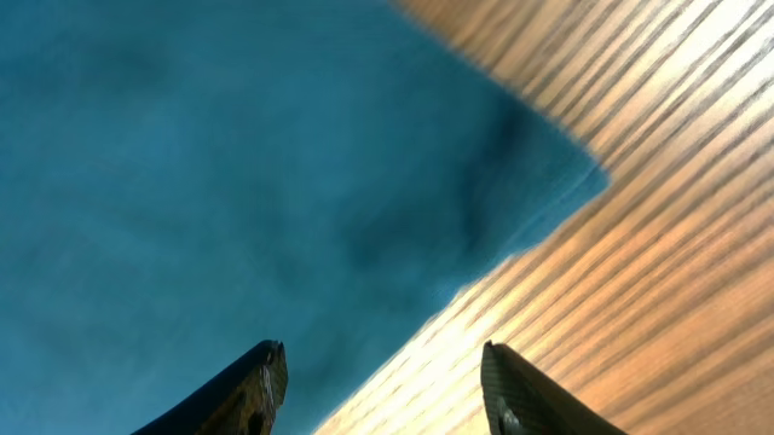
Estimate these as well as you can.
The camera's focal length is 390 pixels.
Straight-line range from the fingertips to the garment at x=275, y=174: 6 centimetres.
